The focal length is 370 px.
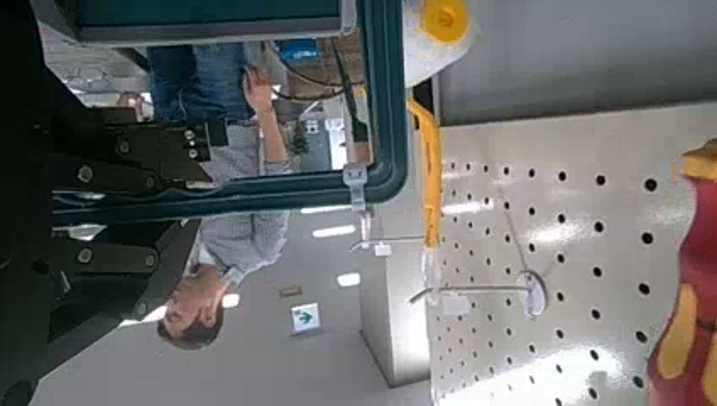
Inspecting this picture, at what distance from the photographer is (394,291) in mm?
2412

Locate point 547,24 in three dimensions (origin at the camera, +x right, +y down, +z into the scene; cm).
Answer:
(14.2, -14.0, 27.7)

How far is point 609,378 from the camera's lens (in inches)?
9.04

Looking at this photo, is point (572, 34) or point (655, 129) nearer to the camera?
point (655, 129)

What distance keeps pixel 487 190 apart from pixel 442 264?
0.143 m

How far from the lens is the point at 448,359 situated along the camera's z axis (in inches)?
18.15

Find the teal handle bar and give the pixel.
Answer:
[388,102]

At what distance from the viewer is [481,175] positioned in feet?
1.099

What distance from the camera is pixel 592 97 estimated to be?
0.818 feet

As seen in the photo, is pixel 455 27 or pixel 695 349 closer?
pixel 695 349

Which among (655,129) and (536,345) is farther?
(536,345)

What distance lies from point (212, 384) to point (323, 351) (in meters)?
0.890

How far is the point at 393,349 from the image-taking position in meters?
2.517

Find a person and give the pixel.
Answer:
(212, 254)

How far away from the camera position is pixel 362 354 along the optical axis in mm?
3008

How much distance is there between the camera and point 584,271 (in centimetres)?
23.8

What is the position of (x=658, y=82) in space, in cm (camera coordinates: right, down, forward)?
(17.0, -7.2, 20.7)

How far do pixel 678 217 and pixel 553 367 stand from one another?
15.4 centimetres

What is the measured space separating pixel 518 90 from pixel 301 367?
9.872 feet
